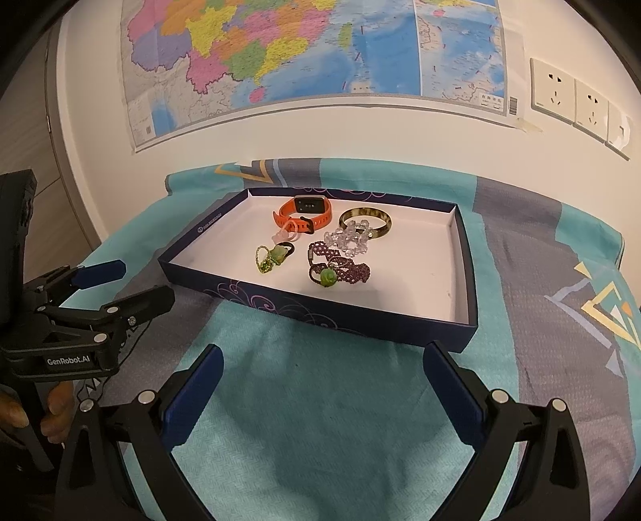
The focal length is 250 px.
Prompt: Judging from the image, how far is the spot at (308, 483) from the spot at (441, 267)? (Unit: centimeters)
Response: 21.1 centimetres

Prompt: depth of the spot at (126, 312)
(Unit: centimeters)
Response: 10.3 centimetres

Prompt: Checking: how far is the spot at (150, 353) from the spot at (492, 114)? (Unit: centimeters)
Response: 50.5 centimetres

Prompt: At what distance from the camera does the spot at (150, 353) appear? (Unit: centimeters)
Response: 17.1 centimetres

Prompt: Work out how far the spot at (308, 483) is from the camera's viewpoint. (Unit: centimeters)
Response: 10.0 centimetres

Prompt: How far from the camera would you say the spot at (441, 267) is? (Unit: centimeters)
Response: 21.9 centimetres

Prompt: How far away does the spot at (512, 144) sit from the point where this was shot? (Unit: centimeters)
Response: 24.5 centimetres

Prompt: Need depth of the spot at (492, 114) from the camera. (Unit: centimeters)
Response: 23.1 centimetres

